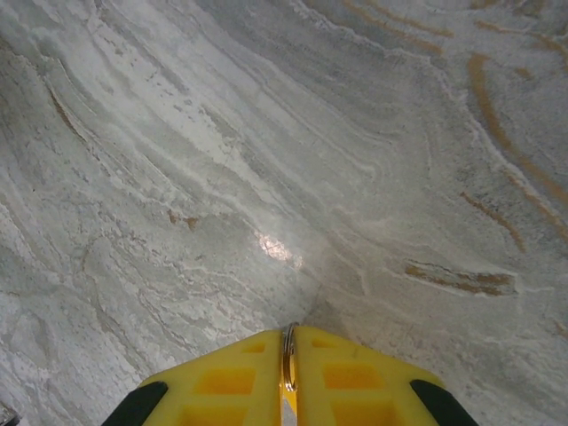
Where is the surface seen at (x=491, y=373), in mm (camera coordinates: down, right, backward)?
(39, 51, -84)

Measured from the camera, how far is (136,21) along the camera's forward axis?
103mm

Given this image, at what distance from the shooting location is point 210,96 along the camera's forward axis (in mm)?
99

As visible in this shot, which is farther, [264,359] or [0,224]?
[0,224]

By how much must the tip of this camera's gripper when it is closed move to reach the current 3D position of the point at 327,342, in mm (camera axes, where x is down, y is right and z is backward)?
(-5, 9, 13)

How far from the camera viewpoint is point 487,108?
7.4 centimetres

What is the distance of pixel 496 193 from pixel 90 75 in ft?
0.409

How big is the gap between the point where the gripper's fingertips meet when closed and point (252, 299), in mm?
20

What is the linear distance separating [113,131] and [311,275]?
0.265ft

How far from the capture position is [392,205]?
85 mm

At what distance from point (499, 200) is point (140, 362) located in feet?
0.436

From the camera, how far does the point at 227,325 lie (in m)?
0.113

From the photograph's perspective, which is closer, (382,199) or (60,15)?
(382,199)

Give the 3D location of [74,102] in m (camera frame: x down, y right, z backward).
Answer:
(-0.039, -0.073, -0.119)

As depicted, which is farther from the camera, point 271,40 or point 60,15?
point 60,15

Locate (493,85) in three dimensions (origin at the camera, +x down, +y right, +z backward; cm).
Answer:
(-2.7, 4.4, -7.2)

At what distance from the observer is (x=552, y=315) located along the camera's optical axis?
3.03 inches

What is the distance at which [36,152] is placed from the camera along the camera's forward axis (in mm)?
132

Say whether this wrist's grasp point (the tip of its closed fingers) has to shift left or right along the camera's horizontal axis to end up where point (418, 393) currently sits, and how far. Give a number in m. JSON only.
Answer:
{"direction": "right", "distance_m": 0.022}

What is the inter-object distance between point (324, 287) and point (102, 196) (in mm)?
85

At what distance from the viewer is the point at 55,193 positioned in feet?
0.436

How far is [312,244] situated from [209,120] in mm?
47

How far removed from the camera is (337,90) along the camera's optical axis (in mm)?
85

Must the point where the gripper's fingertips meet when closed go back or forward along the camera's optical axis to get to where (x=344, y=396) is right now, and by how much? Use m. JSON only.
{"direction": "back", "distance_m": 0.034}

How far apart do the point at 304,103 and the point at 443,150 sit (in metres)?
0.035

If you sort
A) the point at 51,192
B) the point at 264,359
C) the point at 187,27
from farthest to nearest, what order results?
the point at 51,192
the point at 187,27
the point at 264,359

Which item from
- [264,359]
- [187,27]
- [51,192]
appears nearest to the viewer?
[264,359]
